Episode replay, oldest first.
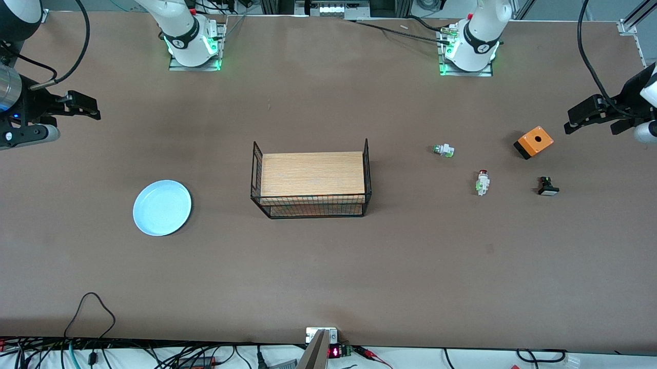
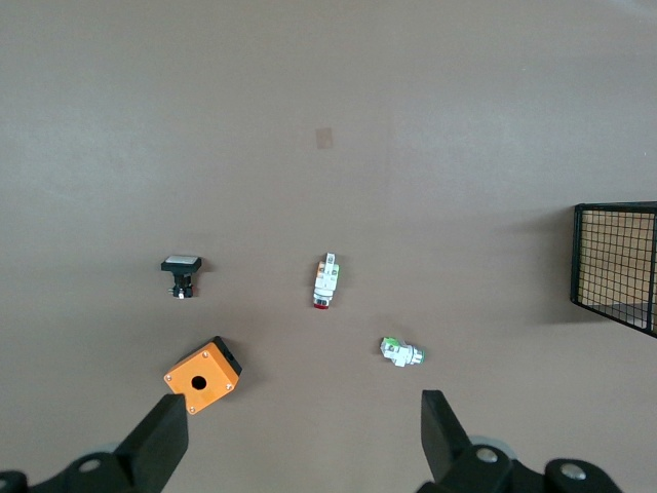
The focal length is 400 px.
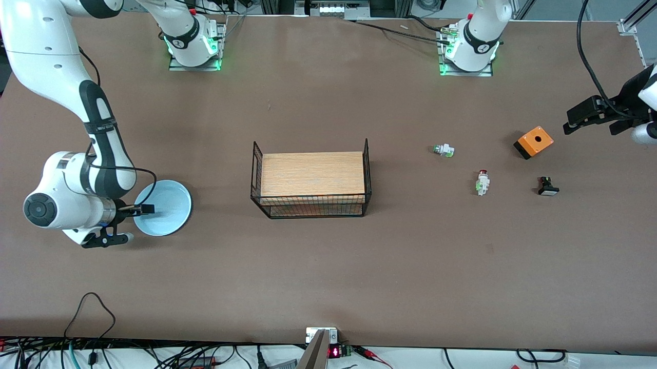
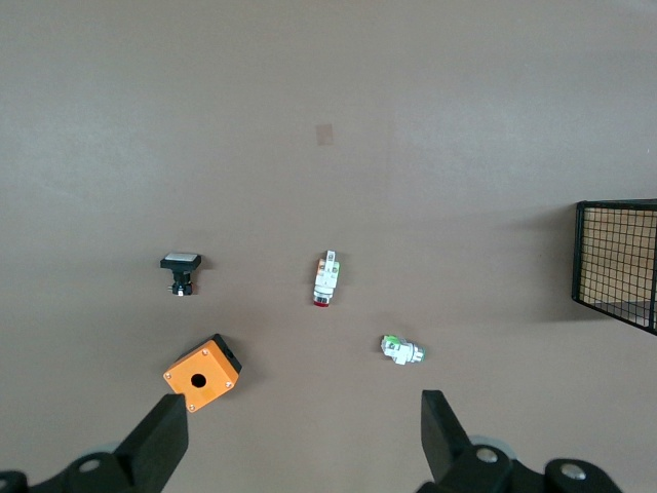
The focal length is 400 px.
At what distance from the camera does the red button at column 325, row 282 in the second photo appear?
about 58.2 cm
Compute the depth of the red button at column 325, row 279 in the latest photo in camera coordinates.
about 57.9 cm
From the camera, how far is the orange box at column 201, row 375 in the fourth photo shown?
about 56.9 cm
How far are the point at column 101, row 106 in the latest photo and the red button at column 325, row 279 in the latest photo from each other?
about 40.7 cm
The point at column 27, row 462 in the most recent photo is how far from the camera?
about 64.4 cm
